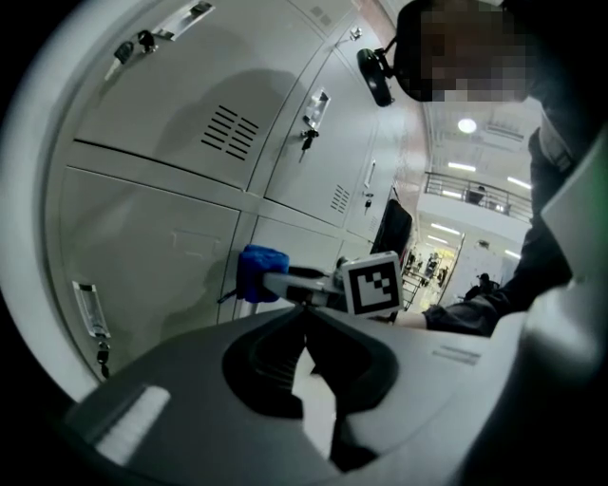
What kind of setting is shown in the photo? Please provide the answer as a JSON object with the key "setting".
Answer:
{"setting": "indoor area beside a bank of metal lockers"}
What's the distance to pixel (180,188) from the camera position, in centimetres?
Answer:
Maybe 13.6 cm.
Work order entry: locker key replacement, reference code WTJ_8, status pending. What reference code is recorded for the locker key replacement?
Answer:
WTJ_8
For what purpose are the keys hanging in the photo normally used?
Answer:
Keys are normally used to lock and unlock locks.
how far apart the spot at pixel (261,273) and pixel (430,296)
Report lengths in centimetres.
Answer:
It's about 428.8 cm.
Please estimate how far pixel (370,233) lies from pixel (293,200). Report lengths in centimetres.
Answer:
It comes to 43.2 cm.
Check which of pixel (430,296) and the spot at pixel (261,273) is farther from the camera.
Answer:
I think pixel (430,296).
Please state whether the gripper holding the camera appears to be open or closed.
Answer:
It is unclear from this view.
